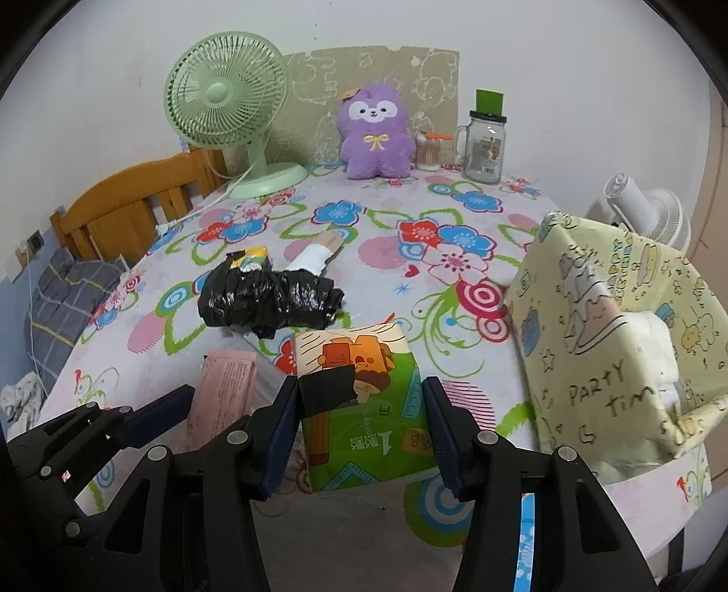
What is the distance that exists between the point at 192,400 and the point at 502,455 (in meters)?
0.15

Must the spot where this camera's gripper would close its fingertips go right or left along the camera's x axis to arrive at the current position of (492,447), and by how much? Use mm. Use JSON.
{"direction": "right", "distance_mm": 37}

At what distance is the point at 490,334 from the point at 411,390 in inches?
5.06

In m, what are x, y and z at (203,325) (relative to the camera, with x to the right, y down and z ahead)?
(-0.148, 0.012, 0.232)

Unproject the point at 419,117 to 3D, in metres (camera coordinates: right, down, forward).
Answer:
(0.127, -0.429, 0.500)

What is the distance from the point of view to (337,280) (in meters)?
0.26

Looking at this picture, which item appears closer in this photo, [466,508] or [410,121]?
[466,508]

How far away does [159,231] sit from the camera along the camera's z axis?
38.8 cm

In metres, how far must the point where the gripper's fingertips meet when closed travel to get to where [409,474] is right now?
0.05

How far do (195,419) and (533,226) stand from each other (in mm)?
439

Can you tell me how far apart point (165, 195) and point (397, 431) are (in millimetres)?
836

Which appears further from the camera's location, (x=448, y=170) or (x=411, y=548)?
(x=448, y=170)

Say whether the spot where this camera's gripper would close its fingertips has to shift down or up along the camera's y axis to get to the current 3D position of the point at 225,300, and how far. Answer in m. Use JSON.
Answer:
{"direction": "up", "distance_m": 0.045}

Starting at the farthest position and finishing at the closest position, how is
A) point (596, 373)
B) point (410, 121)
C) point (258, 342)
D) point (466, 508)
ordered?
point (410, 121) > point (258, 342) > point (466, 508) > point (596, 373)

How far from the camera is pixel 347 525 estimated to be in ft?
0.39

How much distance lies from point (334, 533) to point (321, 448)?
2.92 inches

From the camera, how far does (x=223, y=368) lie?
0.14 metres

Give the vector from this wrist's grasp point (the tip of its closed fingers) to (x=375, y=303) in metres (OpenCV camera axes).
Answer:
(0.011, -0.044, 0.110)

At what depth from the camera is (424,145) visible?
0.47 metres

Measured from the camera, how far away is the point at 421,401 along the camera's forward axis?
10.6cm

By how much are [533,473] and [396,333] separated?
0.282 ft

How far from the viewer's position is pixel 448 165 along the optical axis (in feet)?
1.80

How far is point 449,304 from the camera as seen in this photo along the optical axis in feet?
0.76

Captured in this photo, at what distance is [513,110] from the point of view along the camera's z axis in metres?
0.45

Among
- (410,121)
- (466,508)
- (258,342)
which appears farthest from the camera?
(410,121)

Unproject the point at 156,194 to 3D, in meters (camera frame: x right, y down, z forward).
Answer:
(-0.593, -0.339, 0.596)

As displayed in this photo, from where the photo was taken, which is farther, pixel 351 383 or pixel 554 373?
pixel 554 373
